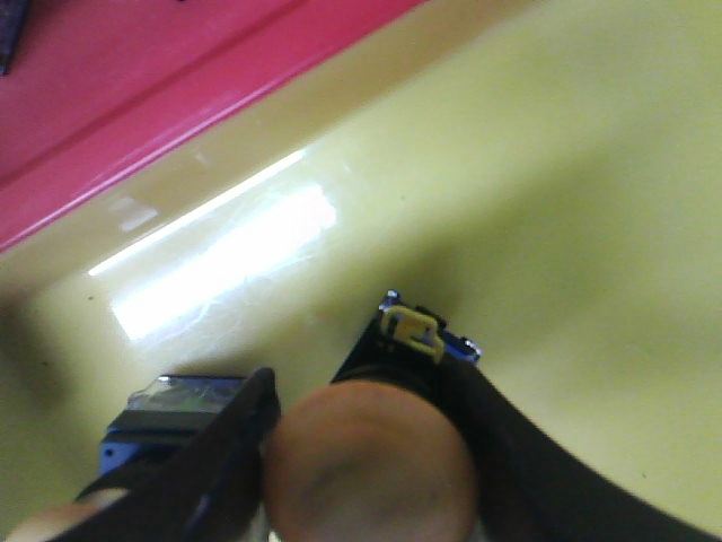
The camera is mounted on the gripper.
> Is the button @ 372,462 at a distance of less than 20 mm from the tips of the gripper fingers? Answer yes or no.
No.
